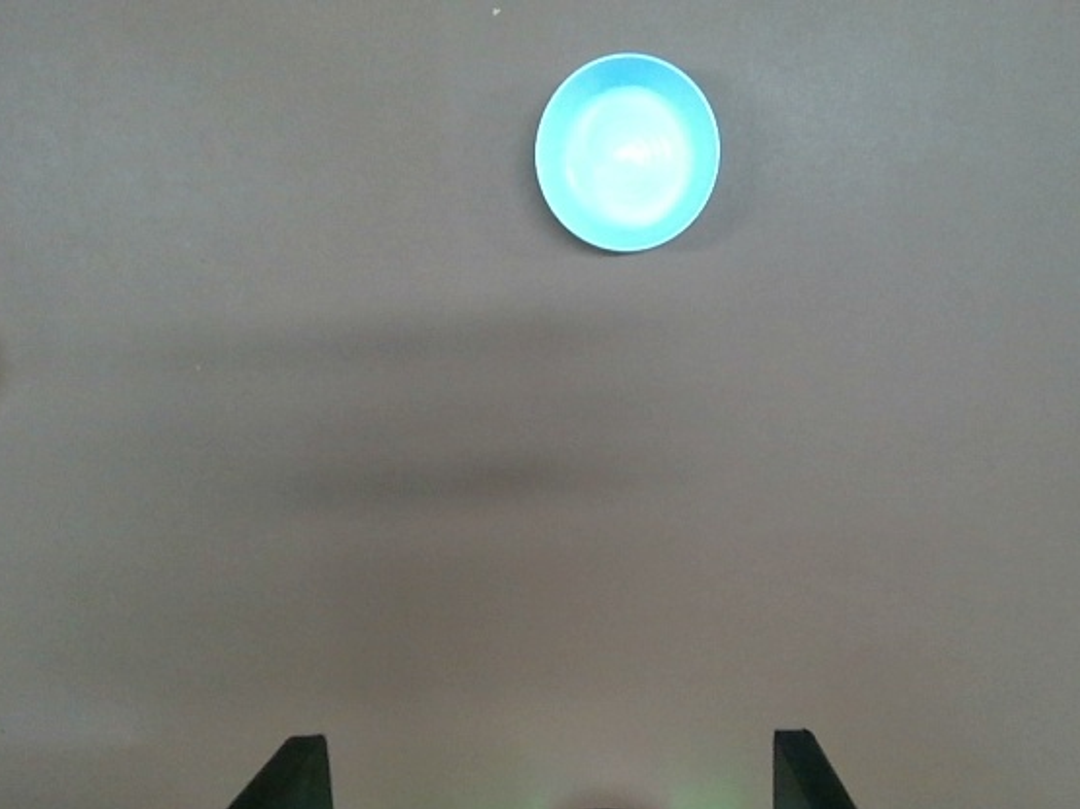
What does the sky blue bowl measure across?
About 0.120 m across.
